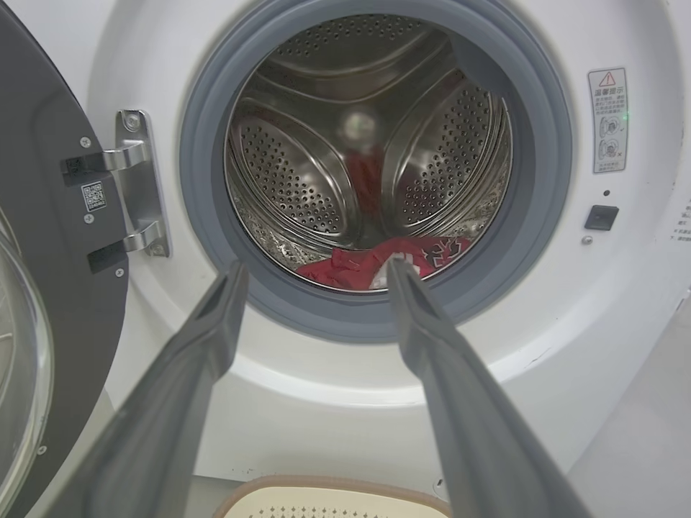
Estimate depth: the surface at 237,496.
about 0.402 m

Is the surface at 574,328 or the surface at 60,69 the nearer one?
the surface at 60,69

How far back from the lens is the surface at 630,474?
about 0.617 m

Please tell me the depth of the surface at 363,57 as seen from the camera.
about 0.581 m

Give me the range from the camera to the surface at 438,185.
about 0.720 m

